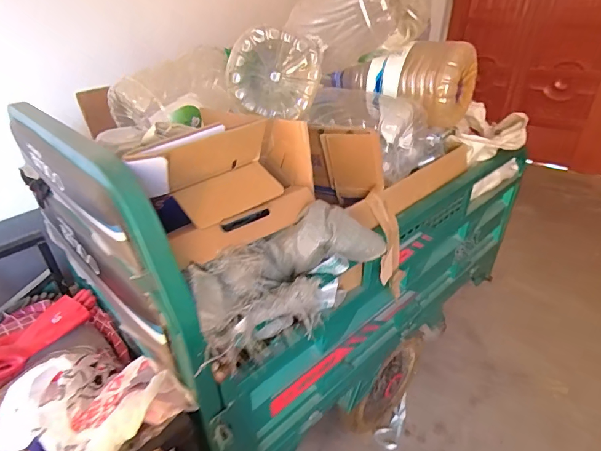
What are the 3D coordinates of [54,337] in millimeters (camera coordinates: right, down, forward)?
(-743, 337, 1099)

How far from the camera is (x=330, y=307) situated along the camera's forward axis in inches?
35.04

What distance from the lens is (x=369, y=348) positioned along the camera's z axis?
1154 mm

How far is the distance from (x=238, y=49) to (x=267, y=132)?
0.196 metres

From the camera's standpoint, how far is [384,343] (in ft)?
3.963

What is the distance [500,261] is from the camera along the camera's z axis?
8.358 feet

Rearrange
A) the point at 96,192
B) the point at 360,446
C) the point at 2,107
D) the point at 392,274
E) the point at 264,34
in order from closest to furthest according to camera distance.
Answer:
the point at 96,192
the point at 264,34
the point at 392,274
the point at 2,107
the point at 360,446

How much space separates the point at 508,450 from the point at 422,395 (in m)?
0.351

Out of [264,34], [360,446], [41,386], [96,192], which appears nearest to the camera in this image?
[96,192]

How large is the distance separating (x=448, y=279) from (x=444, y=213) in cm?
37.6

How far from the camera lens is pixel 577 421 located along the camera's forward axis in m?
1.505

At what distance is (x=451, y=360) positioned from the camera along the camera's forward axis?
5.993 ft

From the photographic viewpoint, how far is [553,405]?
1596 millimetres

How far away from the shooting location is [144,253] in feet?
1.900

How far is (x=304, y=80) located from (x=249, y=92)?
0.424 ft

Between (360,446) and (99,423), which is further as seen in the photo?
(360,446)

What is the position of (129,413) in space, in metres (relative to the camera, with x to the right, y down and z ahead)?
(-0.277, 0.304, 0.589)

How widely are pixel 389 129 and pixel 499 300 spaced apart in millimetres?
1693

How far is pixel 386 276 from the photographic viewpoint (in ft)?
3.209

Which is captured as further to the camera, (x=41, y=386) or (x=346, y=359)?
(x=346, y=359)

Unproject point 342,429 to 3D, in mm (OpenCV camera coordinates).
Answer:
(165, 821, 1507)

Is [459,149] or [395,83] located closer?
[395,83]

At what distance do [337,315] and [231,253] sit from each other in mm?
399
